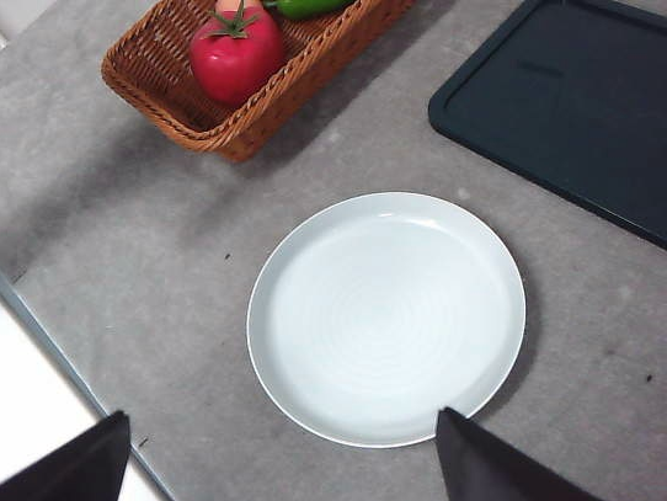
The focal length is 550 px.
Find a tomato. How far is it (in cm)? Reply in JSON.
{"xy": [238, 57], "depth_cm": 46.8}
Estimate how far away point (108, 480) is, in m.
0.11
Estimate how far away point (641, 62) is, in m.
0.40
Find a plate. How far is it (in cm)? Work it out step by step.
Pixel: (387, 318)
Opposite edges: (246, 320), (524, 320)
Span in the image = 524 − 246 = 278 px
Real span ≈ 18.6 cm
Depth = focal length × real span ÷ span in the image = 550 × 18.6 ÷ 278 = 36.8 cm
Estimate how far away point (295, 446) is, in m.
0.37
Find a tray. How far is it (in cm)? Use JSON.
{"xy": [569, 110], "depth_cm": 40.5}
